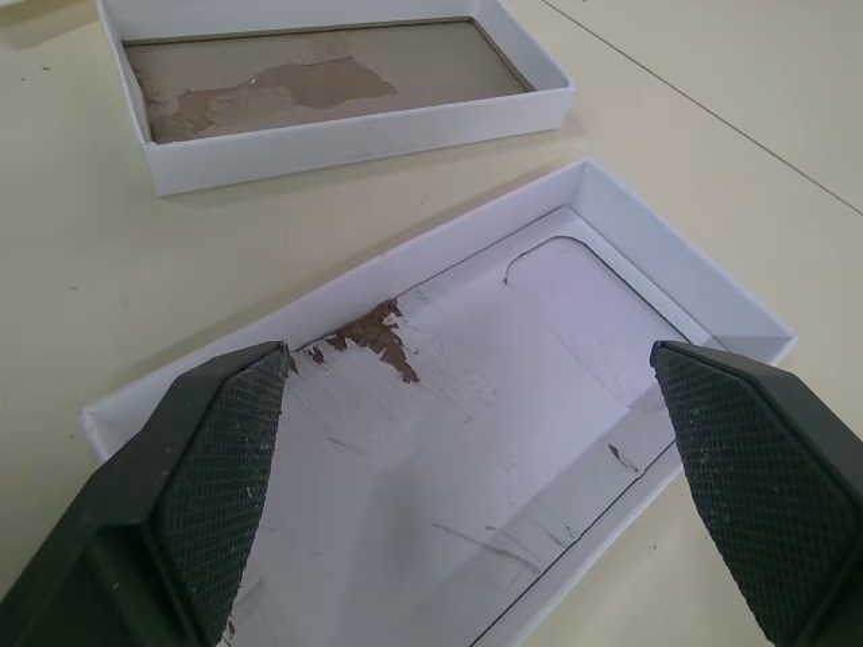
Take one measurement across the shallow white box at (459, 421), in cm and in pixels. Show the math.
Physical size ≈ 10.9 cm
Opposite edges: (376, 259), (554, 604)
Size in the image = √((554 - 376)² + (604 - 259)²) = 388 px
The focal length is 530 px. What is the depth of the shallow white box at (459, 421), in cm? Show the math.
Distance = focal length · physical size / size in the image = 530 · 10.9 / 388 = 14.9 cm
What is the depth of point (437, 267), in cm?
19.1
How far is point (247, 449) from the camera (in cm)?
8.0
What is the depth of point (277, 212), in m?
0.197
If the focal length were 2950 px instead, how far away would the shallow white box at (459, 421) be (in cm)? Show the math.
Distance = focal length · physical size / size in the image = 2950 · 10.9 / 388 = 82.9 cm
